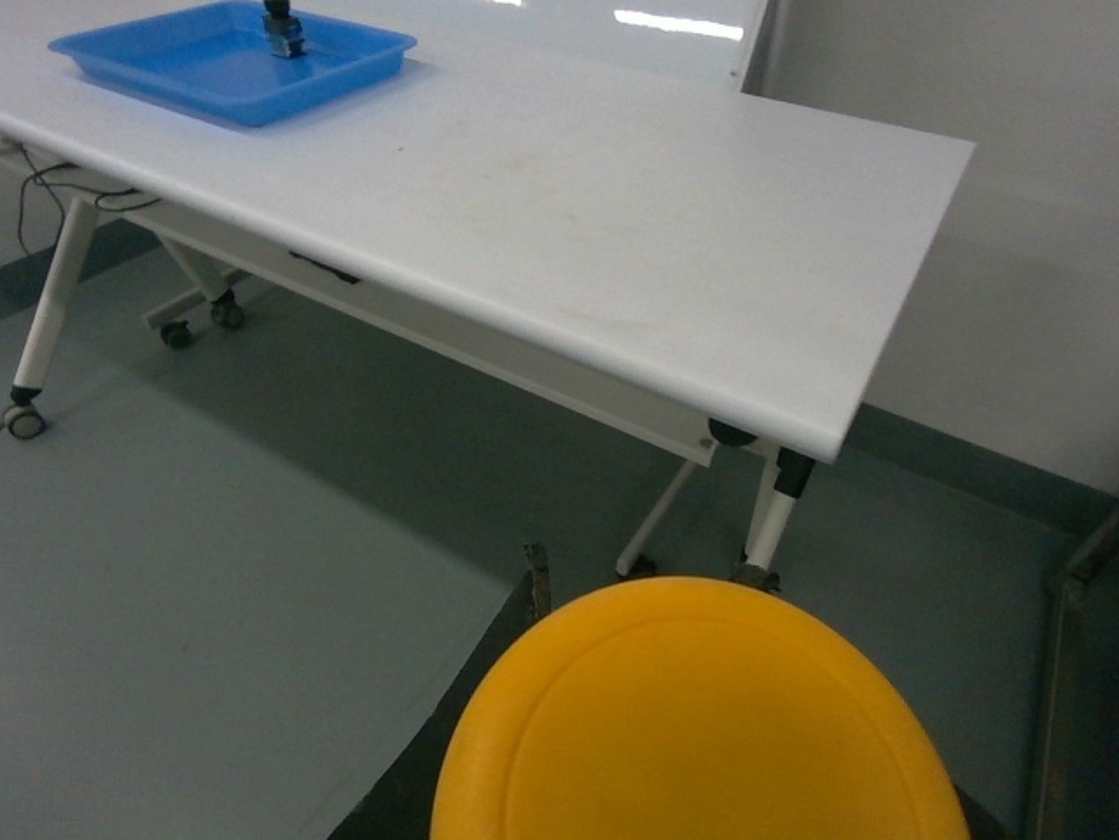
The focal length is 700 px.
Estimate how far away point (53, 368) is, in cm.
156.5
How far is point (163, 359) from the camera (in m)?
1.59
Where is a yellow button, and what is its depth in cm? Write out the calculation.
Position in the image: (700, 720)
Edge pixels: (465, 707), (908, 707)
Size in pixels = 908 - 465 = 443 px
Physical size ≈ 4.5 cm
Depth = focal length × physical size / size in pixels = 700 × 4.5 / 443 = 7.1 cm
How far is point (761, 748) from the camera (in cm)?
6.7
